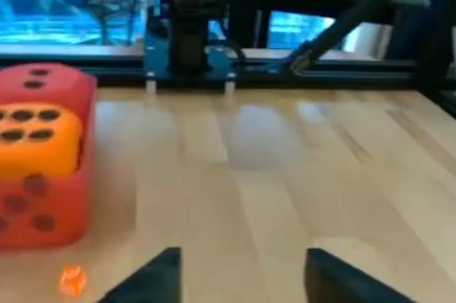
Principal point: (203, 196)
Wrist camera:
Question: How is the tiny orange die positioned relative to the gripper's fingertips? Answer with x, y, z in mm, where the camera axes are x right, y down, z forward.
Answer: (-99, 39, 163)

